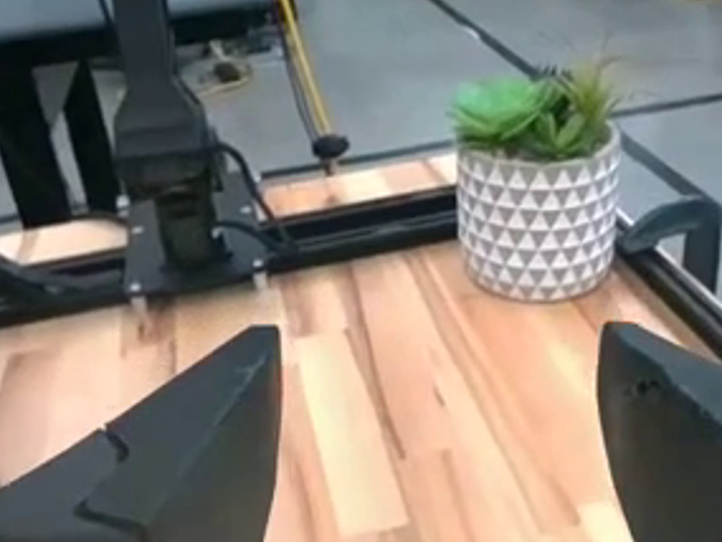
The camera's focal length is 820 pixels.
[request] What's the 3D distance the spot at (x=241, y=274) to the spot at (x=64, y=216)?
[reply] 61 cm
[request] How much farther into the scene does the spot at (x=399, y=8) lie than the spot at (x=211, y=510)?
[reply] 481 cm
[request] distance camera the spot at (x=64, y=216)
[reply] 123 cm
